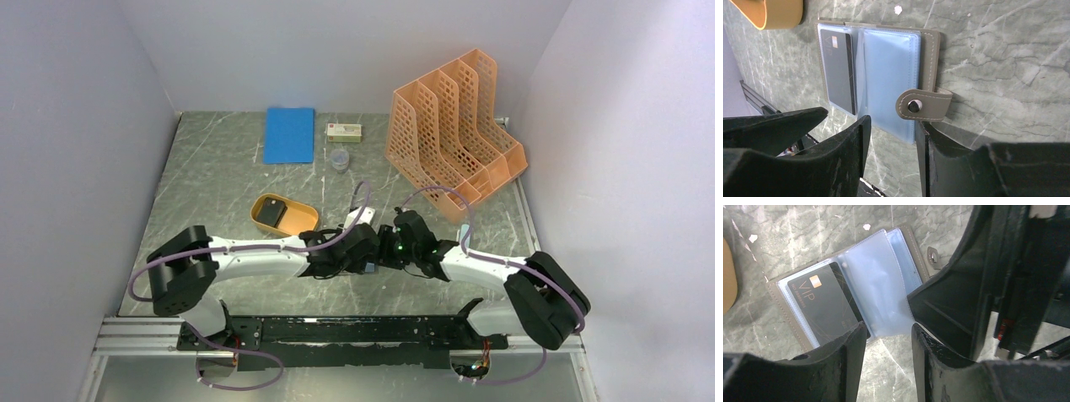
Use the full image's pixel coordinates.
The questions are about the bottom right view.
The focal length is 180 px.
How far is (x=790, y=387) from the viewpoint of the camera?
49 mm

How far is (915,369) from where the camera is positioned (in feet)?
0.419

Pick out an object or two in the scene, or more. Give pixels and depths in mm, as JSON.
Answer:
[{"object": "card holder", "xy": [887, 283], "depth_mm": 181}]

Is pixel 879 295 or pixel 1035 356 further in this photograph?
pixel 1035 356

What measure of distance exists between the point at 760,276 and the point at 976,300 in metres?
0.204

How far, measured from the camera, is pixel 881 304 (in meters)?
0.184

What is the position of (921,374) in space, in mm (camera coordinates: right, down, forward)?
(14, 39, 100)

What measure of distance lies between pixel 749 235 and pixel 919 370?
202mm

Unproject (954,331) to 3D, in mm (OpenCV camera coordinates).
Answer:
(41, 19, 123)

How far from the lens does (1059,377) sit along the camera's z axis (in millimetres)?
32

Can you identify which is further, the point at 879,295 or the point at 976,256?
the point at 879,295

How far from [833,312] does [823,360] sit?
4.78 inches

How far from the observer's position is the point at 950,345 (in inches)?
5.10

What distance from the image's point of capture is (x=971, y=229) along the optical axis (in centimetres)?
8.2

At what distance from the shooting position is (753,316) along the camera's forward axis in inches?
7.31

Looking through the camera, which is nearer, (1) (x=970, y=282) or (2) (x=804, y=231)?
(1) (x=970, y=282)

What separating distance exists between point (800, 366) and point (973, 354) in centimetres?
10.2

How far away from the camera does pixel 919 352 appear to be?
0.105 m
